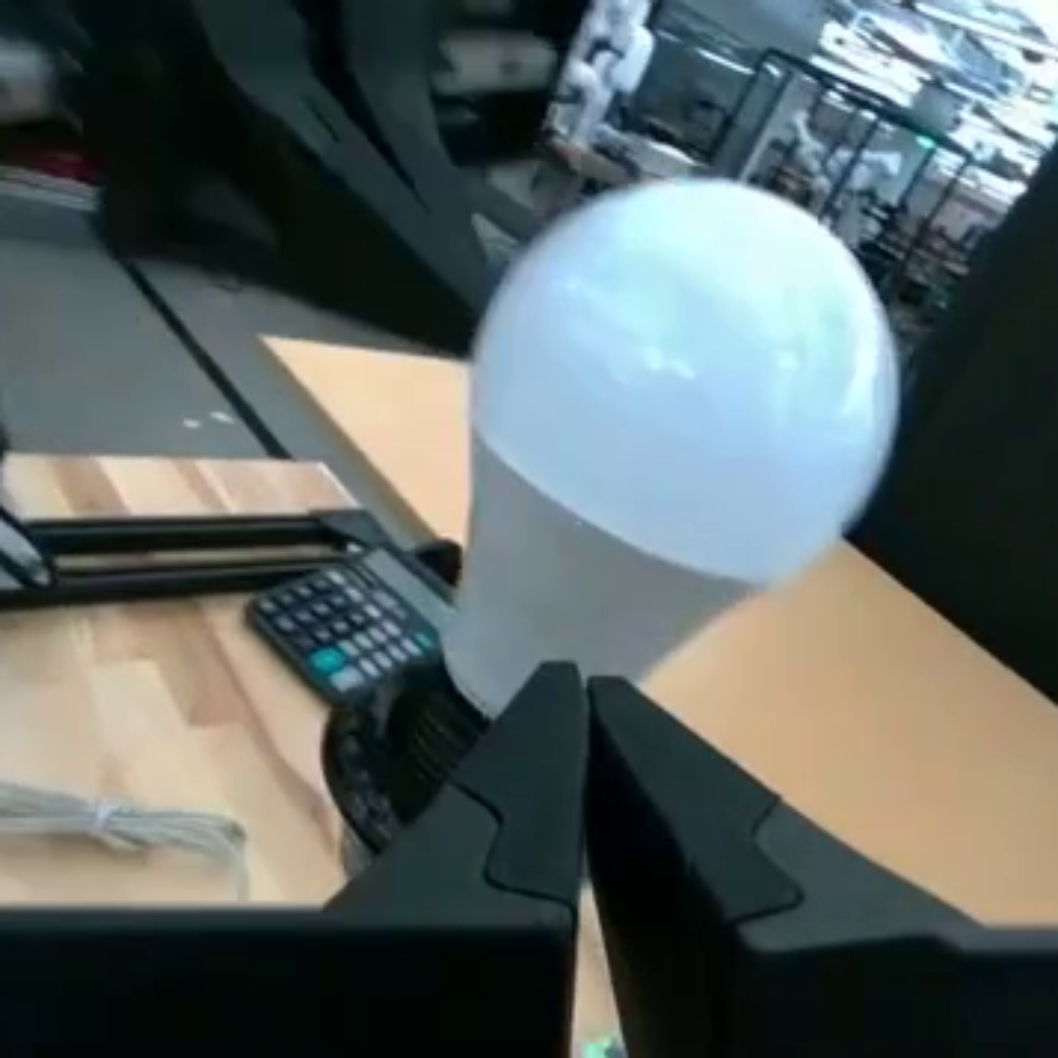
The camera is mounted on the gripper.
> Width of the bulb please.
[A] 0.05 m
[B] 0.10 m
[A] 0.05 m
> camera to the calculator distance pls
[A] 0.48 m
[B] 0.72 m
[B] 0.72 m
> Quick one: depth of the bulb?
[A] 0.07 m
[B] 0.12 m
[B] 0.12 m
